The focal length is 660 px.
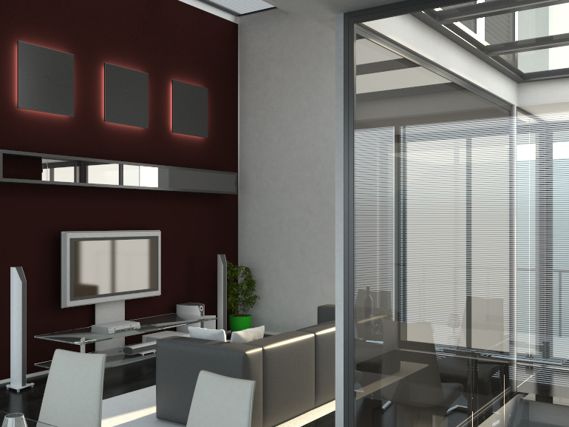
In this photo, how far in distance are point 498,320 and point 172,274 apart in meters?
6.01

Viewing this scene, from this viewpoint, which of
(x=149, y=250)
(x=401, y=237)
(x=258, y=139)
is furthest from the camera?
(x=258, y=139)

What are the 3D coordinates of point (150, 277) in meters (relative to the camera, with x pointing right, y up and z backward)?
(-1.62, -0.77, -7.90)

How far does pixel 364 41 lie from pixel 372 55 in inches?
3.5

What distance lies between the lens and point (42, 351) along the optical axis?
271 inches

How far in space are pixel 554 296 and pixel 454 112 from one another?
955mm

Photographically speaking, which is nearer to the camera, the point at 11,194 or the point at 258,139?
the point at 11,194

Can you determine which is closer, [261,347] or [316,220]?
[261,347]

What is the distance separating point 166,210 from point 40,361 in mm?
2460

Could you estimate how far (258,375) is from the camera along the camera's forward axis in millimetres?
4857

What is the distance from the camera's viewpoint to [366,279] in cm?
338

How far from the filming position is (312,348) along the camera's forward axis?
550 centimetres

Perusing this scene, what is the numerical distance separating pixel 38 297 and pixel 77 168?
142cm

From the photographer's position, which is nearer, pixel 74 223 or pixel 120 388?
pixel 120 388

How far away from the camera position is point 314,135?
351 inches

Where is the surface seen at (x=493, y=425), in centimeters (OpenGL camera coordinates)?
(96, -97, -300)

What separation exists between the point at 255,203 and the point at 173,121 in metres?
1.76

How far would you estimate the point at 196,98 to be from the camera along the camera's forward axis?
28.9 feet

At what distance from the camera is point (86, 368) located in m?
3.16

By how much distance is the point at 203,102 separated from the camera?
29.3 feet

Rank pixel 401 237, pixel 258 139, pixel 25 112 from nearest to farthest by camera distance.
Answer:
pixel 401 237
pixel 25 112
pixel 258 139

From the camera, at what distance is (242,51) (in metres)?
9.62

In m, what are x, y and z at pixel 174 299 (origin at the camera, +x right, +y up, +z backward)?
(-1.44, -1.12, -8.51)
